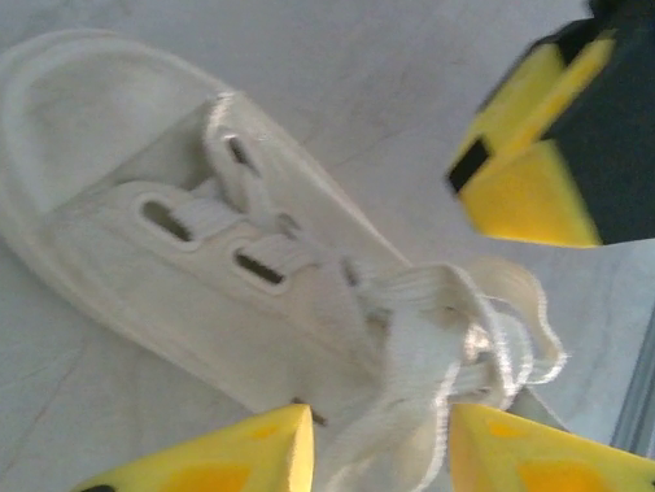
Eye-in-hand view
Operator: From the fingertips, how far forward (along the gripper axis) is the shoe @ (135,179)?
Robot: 3.3 in
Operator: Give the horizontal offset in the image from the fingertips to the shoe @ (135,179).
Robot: 3.0 in to the left
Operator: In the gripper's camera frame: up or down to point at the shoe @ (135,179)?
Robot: up
